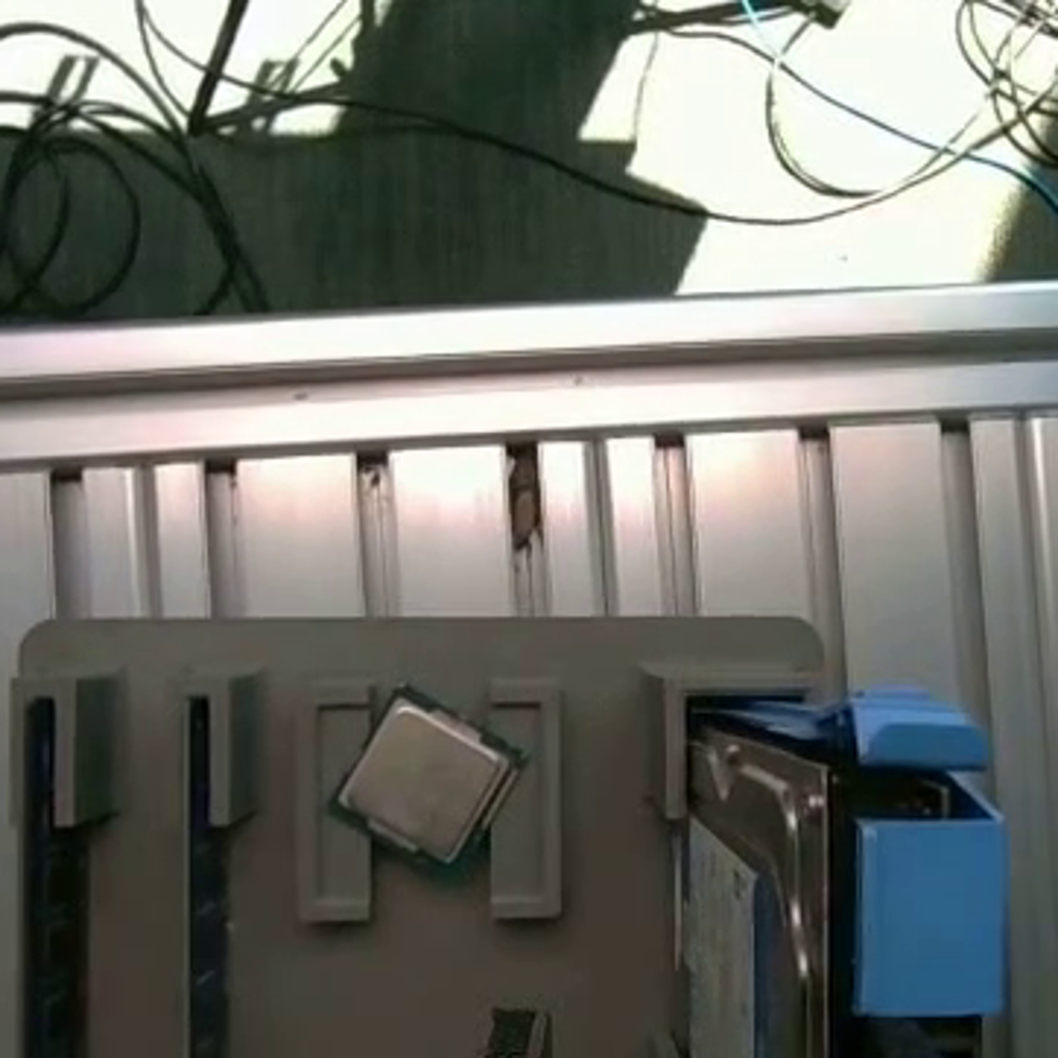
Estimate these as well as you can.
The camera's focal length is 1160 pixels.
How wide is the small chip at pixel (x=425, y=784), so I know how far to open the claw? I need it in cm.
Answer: roughly 3.5 centimetres
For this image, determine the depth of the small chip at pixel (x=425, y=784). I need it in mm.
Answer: That's 287 millimetres.
